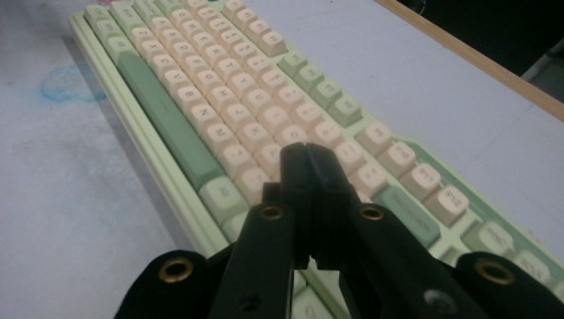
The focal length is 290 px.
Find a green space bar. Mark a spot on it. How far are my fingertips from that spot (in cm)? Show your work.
Where the fingertips would meet: pixel (304, 176), depth ≈ 11.2 cm
Green space bar: pixel (198, 164), depth ≈ 15.5 cm
Ahead = object depth - fingertip depth = 15.5 - 11.2 = 4.3 cm
Right of the fingertips ≈ -5.3 cm
Down from the fingertips ≈ -0.4 cm
Total distance = sqrt(ahead^2 + right^2 + down^2) = sqrt(4.3^2 + (-5.3)^2 + (-0.4)^2) = 6.8 cm
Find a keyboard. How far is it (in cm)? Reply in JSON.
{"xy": [220, 93], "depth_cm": 18.9}
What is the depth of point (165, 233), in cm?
15.7
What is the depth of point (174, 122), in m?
0.169
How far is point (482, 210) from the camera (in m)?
0.168
